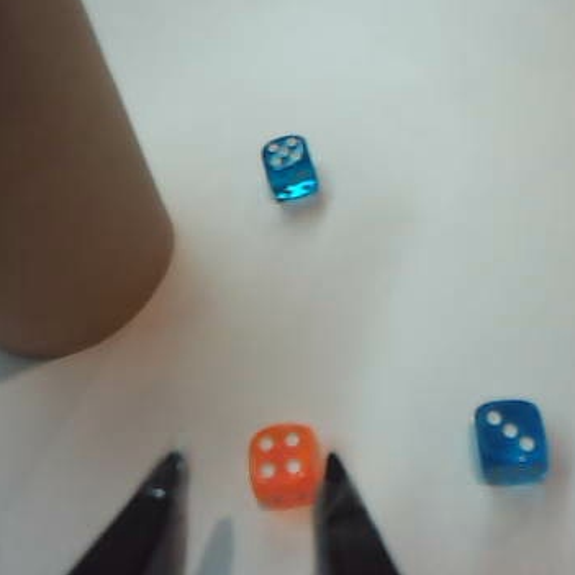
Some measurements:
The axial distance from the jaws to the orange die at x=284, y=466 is 1 in.
